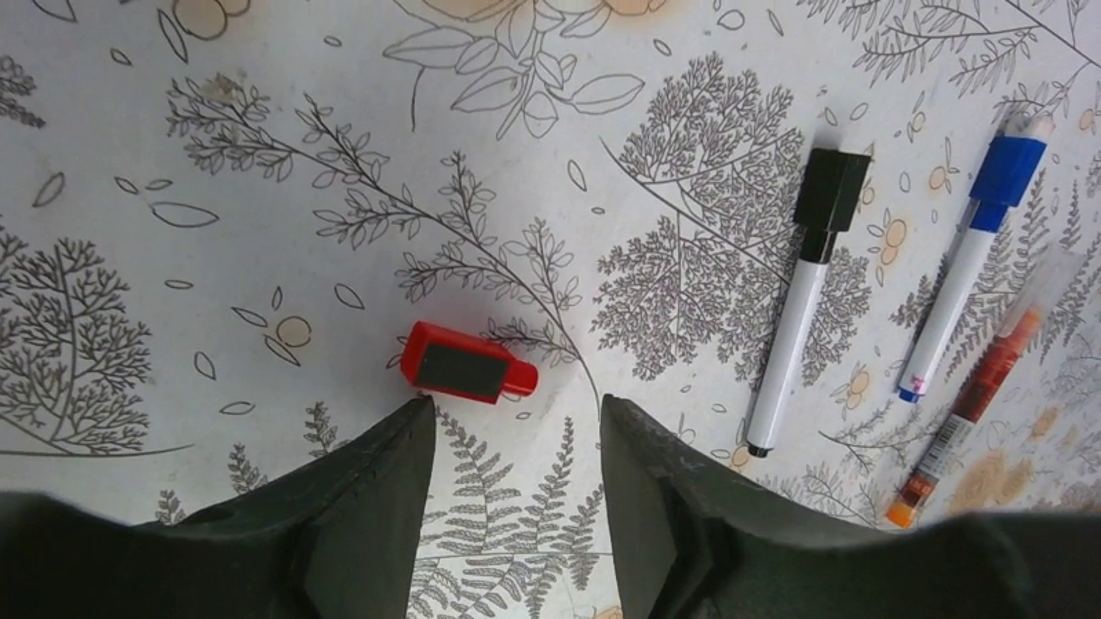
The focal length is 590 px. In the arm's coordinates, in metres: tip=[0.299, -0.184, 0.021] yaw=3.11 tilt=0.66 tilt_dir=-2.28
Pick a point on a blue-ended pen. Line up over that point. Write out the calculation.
Blue-ended pen: pixel (1017, 148)
Where the gripper would land: (491, 392)
Error right in the image ≈ 0.197 m
Error up in the image ≈ 0.059 m
Image right, in the arm's axes = (cos(yaw), sin(yaw)) = (cos(3.11), sin(3.11)) = (-1.000, 0.032)
Image up, in the arm's axes = (-sin(yaw), cos(yaw)) = (-0.032, -1.000)
Move = error right * image right + error up * image up = 0.197 * (-1.000, 0.032) + 0.059 * (-0.032, -1.000) = (-0.199, -0.053) m
Goal = tip + move = (0.299, -0.184) + (-0.199, -0.053) = (0.100, -0.237) m
Distance to move = sqrt((-0.199)^2 + (-0.053)^2) = 0.206 m
Lined up before moving (within 0.02 m)? 0.206 >= 0.02, so no
